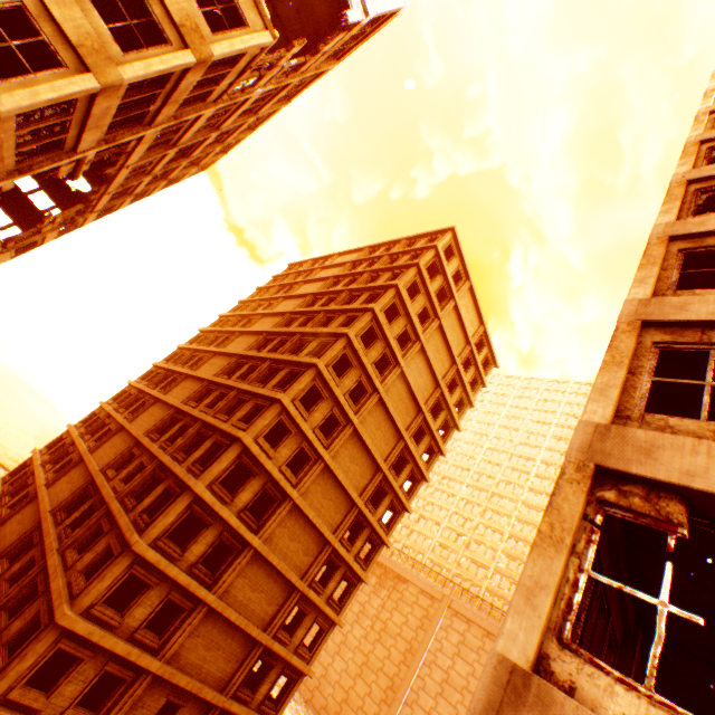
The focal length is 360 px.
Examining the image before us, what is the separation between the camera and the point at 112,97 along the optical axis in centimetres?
1004

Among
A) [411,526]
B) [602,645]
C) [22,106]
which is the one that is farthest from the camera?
[411,526]

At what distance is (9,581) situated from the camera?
58.6ft

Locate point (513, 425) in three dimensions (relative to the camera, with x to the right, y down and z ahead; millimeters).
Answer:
(31687, 13742, 72688)

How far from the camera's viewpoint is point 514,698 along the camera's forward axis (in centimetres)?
306

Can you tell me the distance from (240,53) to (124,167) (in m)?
9.77

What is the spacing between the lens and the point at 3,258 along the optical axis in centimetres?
2380

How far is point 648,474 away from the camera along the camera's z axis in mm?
3988

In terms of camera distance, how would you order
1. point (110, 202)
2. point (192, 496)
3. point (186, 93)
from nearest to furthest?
point (186, 93)
point (192, 496)
point (110, 202)

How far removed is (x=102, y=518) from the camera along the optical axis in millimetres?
18422

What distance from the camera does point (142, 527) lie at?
53.3 feet

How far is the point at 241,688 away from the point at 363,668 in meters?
30.9

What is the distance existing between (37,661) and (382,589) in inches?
1726

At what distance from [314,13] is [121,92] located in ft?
38.1

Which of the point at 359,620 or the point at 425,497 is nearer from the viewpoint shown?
the point at 359,620

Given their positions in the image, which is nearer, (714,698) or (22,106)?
(714,698)

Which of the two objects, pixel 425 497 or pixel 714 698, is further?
pixel 425 497

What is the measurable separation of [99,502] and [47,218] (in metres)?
16.6

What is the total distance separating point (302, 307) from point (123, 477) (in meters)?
18.1

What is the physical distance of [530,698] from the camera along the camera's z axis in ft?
9.90

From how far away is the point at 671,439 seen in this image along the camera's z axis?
13.7ft

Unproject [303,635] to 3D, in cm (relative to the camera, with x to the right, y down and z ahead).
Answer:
(-339, 1735, 2234)

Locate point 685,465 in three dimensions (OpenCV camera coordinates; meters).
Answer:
(3.58, 1.18, 3.90)
